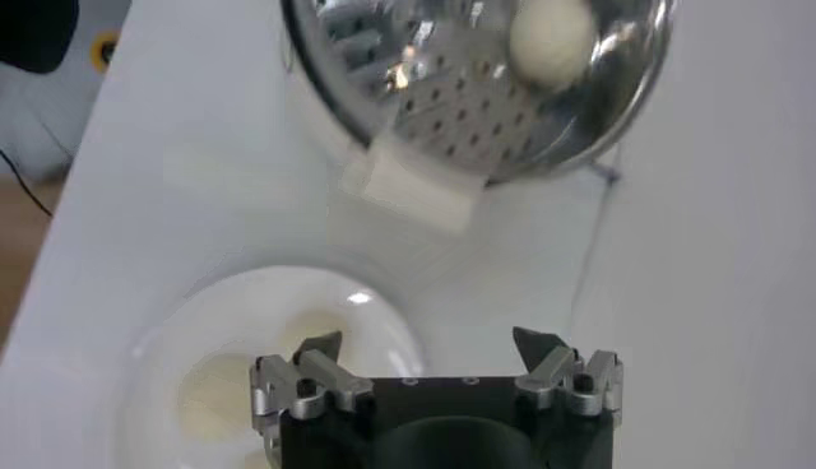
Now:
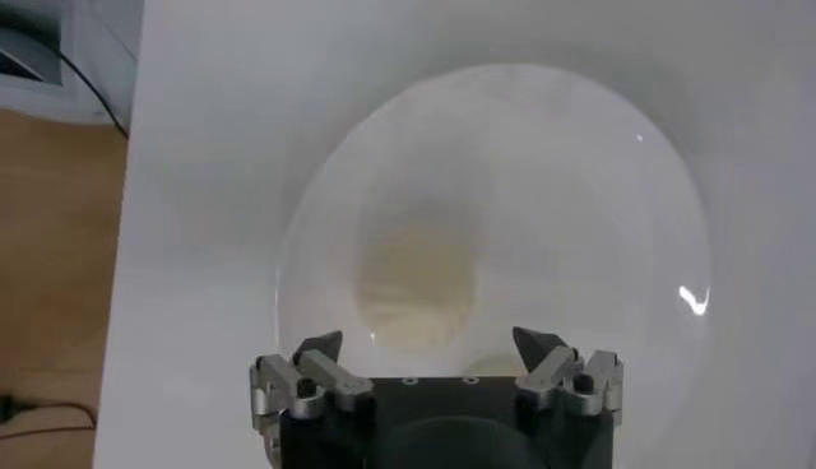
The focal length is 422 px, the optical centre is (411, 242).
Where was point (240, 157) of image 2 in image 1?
[109, 301]
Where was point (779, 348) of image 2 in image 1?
hidden
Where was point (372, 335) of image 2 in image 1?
[186, 426]
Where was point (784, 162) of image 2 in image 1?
[491, 326]
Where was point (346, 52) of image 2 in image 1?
[195, 241]
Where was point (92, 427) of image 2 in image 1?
out of view
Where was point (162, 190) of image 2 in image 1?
[46, 319]
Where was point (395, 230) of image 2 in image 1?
[212, 356]
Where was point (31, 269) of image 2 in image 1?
out of view
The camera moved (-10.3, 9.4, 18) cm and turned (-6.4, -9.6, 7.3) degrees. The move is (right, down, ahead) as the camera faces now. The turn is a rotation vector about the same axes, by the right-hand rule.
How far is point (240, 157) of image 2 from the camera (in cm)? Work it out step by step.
Same point in image 1: (109, 301)
Lens distortion: small
Corrected for the turn = (109, 301) rotated by (6.4, 9.6, -7.3) degrees = (214, 280)
Shift in y = 280 - 157 = 123 px
Pixels from centre = 280 - 242 = 38 px
Depth = (focal length * move down - pixels from centre * move ahead) / shift = (422 * 9.4 - 38 * 18) / 123 = (3966.8 - 684) / 123 = 3282.8 / 123 = 26.7 cm
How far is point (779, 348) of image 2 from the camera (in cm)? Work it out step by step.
Same point in image 1: hidden, so can't triangulate
Depth ~ 35.8 cm
